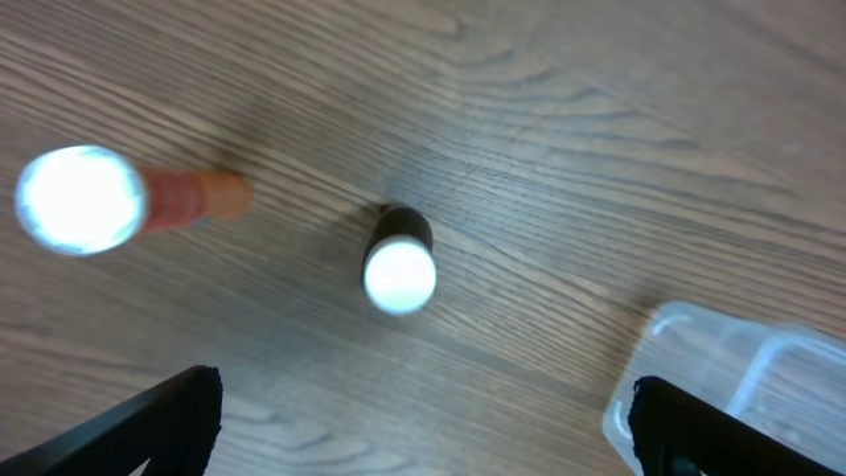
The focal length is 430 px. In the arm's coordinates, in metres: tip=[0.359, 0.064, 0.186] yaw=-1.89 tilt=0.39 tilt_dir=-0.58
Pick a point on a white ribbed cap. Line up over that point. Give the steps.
White ribbed cap: at (401, 273)
Where the gripper would land: (402, 304)
Offset right in the picture ≈ 0.000 m
Offset up in the picture ≈ 0.014 m
Picture right, in the arm's axes = (cos(yaw), sin(yaw)) = (cos(-1.89), sin(-1.89)) = (-0.314, -0.949)
Picture up, in the arm's axes = (-sin(yaw), cos(yaw)) = (0.949, -0.314)
Move = offset right × picture right + offset up × picture up = 0.000 × (-0.314, -0.949) + 0.014 × (0.949, -0.314) = (0.013, -0.004) m
Goal = tip + move = (0.359, 0.064) + (0.013, -0.004) = (0.372, 0.060) m
Distance to move = √(0.013² + (-0.004)²) = 0.014 m
Lined up already (within 0.02 m)? 0.014 < 0.02, so yes
